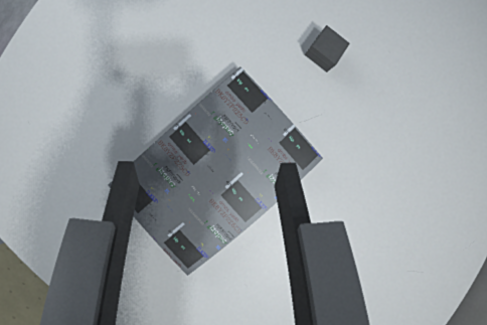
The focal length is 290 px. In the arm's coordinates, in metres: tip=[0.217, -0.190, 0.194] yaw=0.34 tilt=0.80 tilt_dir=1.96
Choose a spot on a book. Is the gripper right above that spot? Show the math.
Book: at (216, 171)
Going straight down, the gripper lands at: (215, 161)
Offset right in the image ≈ 0.001 m
Offset up in the image ≈ -0.009 m
Image right, in the arm's axes = (cos(yaw), sin(yaw)) = (cos(0.34), sin(0.34)) = (0.943, 0.333)
Image up, in the arm's axes = (-sin(yaw), cos(yaw)) = (-0.333, 0.943)
Move = offset right · image right + offset up · image up = 0.001 · (0.943, 0.333) + (-0.009) · (-0.333, 0.943) = (0.004, -0.008) m
Goal = tip + move = (0.217, -0.190) + (0.004, -0.008) = (0.221, -0.198) m
Distance to move = √(0.004² + (-0.008)²) = 0.009 m
Lined up (within 0.02 m)? 0.009 < 0.02, so yes
